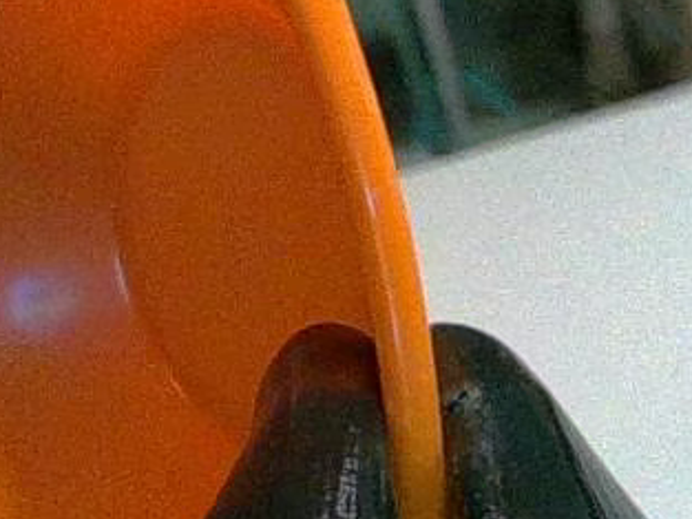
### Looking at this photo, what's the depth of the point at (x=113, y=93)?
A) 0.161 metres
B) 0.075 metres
A)

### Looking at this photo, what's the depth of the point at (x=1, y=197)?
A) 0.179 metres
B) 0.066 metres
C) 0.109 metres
A)

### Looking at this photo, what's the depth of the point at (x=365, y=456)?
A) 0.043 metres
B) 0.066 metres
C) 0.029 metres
B)

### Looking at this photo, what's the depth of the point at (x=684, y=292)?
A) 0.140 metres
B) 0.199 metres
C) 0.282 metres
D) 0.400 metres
D)

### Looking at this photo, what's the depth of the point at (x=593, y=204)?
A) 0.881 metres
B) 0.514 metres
B)

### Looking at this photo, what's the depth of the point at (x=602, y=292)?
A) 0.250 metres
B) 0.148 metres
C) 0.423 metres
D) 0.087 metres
C)

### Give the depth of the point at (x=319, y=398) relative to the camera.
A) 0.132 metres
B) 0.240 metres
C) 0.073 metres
C)

